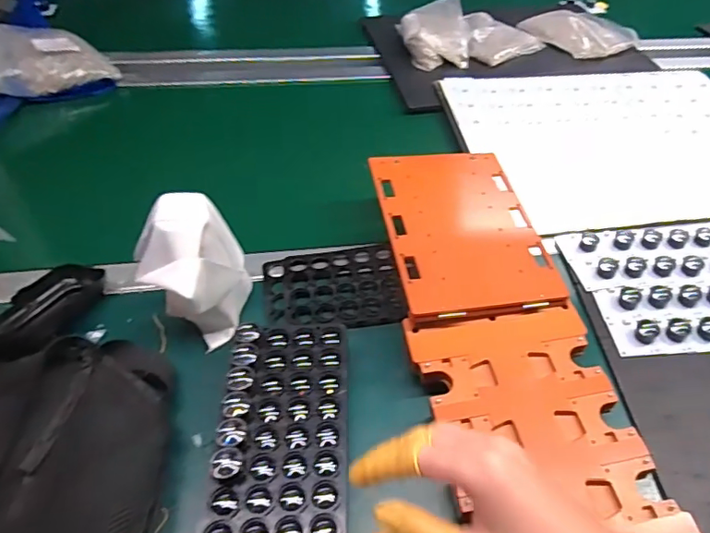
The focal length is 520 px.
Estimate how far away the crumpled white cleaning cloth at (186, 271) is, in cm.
47.7
